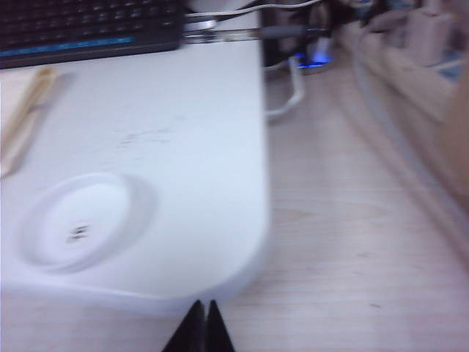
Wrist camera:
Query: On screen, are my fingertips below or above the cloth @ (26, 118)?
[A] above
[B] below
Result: [B]
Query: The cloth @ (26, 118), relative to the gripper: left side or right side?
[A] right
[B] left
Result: [B]
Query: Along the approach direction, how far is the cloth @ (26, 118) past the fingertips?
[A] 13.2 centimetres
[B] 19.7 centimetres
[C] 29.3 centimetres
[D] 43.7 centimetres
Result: [B]
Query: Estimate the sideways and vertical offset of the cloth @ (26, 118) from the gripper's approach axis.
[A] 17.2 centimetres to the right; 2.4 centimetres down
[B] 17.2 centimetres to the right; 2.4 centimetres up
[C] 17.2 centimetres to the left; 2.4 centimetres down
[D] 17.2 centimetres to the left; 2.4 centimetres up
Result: [C]
